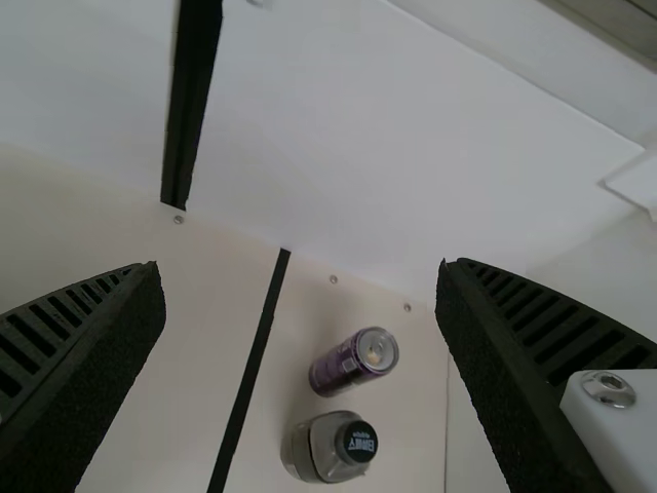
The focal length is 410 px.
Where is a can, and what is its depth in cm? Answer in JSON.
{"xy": [368, 354], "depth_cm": 44.8}
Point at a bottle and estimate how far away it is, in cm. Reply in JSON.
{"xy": [332, 447], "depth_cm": 39.0}
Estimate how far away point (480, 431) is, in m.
0.547
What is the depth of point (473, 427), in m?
0.561
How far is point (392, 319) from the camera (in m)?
0.665
